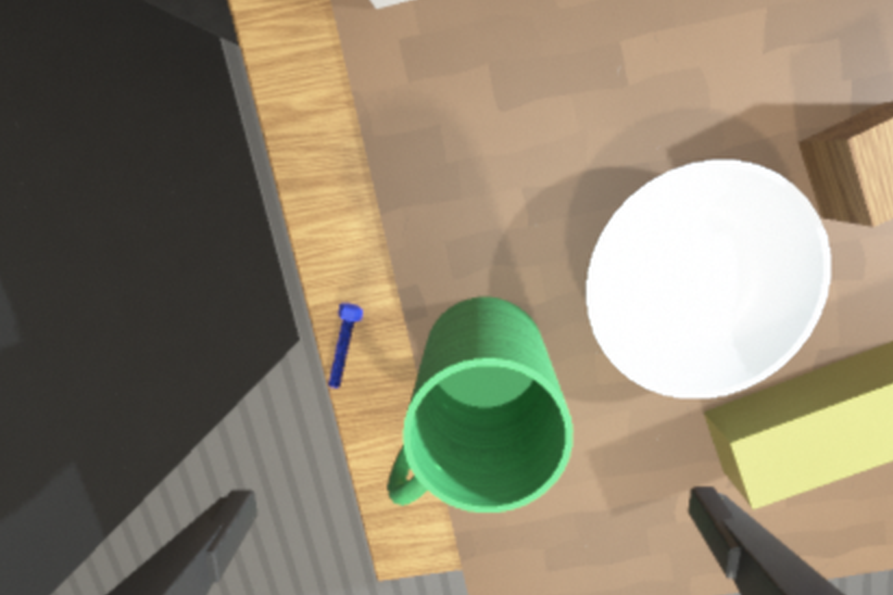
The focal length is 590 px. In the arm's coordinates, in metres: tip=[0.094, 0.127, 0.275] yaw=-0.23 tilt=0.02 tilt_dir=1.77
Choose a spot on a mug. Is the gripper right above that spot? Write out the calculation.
Mug: pixel (483, 413)
Where the gripper would land: (475, 305)
Offset right in the picture ≈ 0.005 m
Offset up in the picture ≈ -0.066 m
Picture right, in the arm's axes = (cos(yaw), sin(yaw)) = (cos(-0.23), sin(-0.23)) = (0.974, -0.228)
Picture up, in the arm's axes = (-sin(yaw), cos(yaw)) = (0.228, 0.974)
Move = offset right · picture right + offset up · picture up = 0.005 · (0.974, -0.228) + (-0.066) · (0.228, 0.974) = (-0.010, -0.065) m
Target = tip + move = (0.094, 0.127) + (-0.010, -0.065) = (0.084, 0.062) m
Distance to move = √((-0.010)² + (-0.065)²) = 0.066 m
Lined up (within 0.02 m)? 0.066 ≥ 0.02, so no
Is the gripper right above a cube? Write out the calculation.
Cube: pixel (883, 161)
Where the gripper would land: (475, 305)
Offset right in the picture ≈ 0.197 m
Offset up in the picture ≈ 0.080 m
Picture right, in the arm's axes = (cos(yaw), sin(yaw)) = (cos(-0.23), sin(-0.23)) = (0.974, -0.228)
Picture up, in the arm's axes = (-sin(yaw), cos(yaw)) = (0.228, 0.974)
Move = offset right · picture right + offset up · picture up = 0.197 · (0.974, -0.228) + 0.080 · (0.228, 0.974) = (0.210, 0.033) m
Target = tip + move = (0.094, 0.127) + (0.210, 0.033) = (0.304, 0.160) m
Distance to move = √(0.210² + 0.033²) = 0.213 m
Lined up (within 0.02 m)? 0.213 ≥ 0.02, so no
